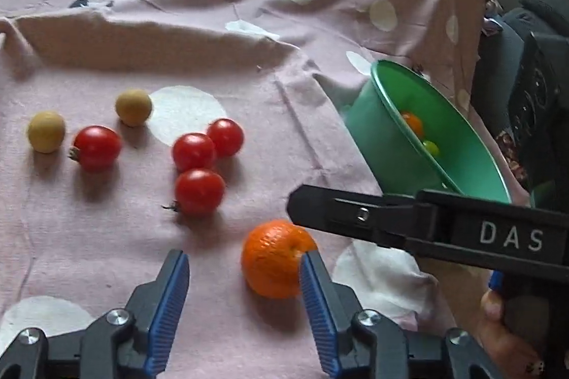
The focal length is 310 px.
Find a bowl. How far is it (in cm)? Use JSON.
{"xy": [399, 161], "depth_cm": 20.9}
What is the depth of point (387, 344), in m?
0.064
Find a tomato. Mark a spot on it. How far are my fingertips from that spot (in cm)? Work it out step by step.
Where the fingertips would meet: pixel (249, 261), depth ≈ 13.1 cm
Tomato: pixel (227, 135), depth ≈ 21.0 cm
Ahead = object depth - fingertip depth = 21.0 - 13.1 = 7.9 cm
Right of the fingertips ≈ -1.5 cm
Down from the fingertips ≈ -6.5 cm
Total distance = √(ahead² + right² + down²) = √(7.9² + (-1.5)² + (-6.5)²) = 10.3 cm
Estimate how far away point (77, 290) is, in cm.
13.3
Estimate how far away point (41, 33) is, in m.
0.192
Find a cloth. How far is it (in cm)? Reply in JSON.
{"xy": [232, 0], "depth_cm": 38.3}
